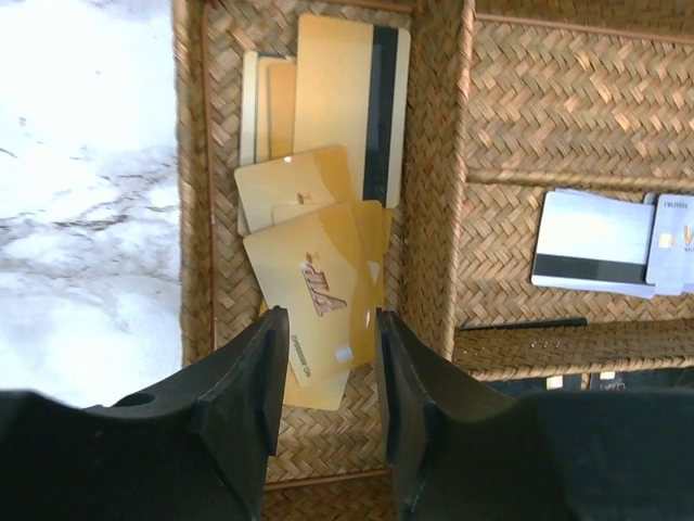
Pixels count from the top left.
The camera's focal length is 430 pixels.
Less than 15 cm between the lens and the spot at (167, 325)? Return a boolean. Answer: false
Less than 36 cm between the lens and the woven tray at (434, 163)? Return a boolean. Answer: true
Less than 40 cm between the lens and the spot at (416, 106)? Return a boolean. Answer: true
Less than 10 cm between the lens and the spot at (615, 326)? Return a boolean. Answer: false
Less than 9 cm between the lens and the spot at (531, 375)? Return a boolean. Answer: false
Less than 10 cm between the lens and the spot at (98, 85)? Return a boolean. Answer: false
